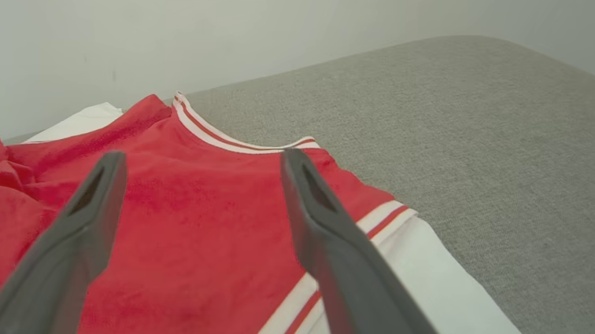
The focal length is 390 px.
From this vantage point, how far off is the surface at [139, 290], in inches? around 7.5 in
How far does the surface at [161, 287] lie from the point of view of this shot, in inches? around 7.6 in
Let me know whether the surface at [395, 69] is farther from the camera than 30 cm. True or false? true
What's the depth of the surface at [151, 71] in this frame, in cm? around 56.0 cm
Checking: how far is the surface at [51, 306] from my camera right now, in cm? around 6.1 cm
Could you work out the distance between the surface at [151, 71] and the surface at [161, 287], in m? around 0.451 m
